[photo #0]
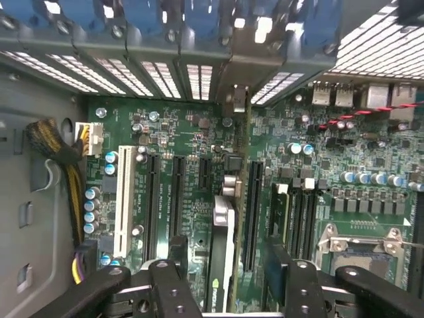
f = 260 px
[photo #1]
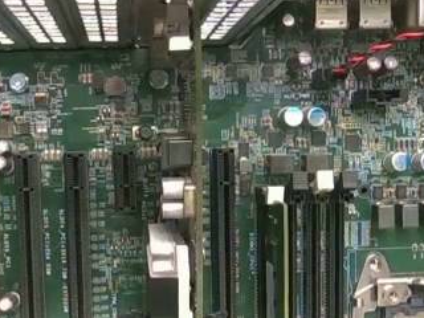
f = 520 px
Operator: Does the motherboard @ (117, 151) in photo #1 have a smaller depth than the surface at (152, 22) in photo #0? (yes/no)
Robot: No.
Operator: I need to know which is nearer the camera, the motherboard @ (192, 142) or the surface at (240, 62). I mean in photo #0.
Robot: The surface at (240, 62).
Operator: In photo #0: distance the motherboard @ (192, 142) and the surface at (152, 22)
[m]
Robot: About 0.124 m.
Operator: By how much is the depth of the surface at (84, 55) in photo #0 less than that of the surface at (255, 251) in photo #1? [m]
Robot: 0.119 m.
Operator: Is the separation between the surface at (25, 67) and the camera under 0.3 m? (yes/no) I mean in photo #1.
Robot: Yes.
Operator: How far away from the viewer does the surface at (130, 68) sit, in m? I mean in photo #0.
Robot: About 0.126 m.
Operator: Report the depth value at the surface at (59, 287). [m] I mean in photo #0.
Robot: About 0.191 m.
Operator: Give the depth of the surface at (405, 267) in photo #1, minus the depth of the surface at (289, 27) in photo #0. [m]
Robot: 0.142 m.
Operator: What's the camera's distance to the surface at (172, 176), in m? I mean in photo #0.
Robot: About 0.208 m.
